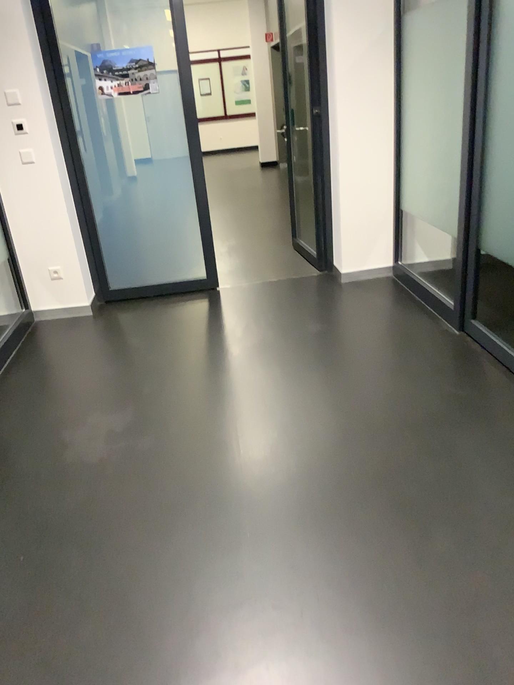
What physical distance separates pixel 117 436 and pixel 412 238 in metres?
2.74

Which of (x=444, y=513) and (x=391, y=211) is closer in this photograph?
(x=444, y=513)

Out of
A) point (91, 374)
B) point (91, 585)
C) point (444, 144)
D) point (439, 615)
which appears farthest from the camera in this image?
point (444, 144)

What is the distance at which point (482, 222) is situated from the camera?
117 inches

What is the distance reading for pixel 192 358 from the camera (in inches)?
130

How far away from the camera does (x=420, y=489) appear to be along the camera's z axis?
6.88 ft

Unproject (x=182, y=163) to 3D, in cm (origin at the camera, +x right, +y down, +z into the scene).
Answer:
(-54, -126, 415)

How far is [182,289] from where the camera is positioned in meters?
4.45

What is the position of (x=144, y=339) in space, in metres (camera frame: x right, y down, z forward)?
(-0.71, 0.03, 3.63)

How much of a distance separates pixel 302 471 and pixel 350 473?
19 centimetres

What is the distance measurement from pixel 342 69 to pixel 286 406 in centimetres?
242

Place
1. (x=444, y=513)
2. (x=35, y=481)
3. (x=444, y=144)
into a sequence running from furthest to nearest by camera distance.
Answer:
(x=444, y=144) → (x=35, y=481) → (x=444, y=513)

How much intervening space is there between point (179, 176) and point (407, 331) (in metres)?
2.02

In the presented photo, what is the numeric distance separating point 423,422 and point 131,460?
50.5 inches

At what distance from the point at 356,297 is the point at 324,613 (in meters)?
2.65

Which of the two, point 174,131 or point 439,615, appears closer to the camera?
point 439,615

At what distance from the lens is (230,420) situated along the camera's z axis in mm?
2660

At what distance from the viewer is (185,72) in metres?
3.92

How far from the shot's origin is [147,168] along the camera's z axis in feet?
13.5

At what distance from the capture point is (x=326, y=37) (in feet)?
12.5

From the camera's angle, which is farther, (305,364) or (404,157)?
(404,157)

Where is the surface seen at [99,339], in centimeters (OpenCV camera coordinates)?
(-103, 3, 371)

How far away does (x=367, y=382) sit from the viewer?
2.88 meters
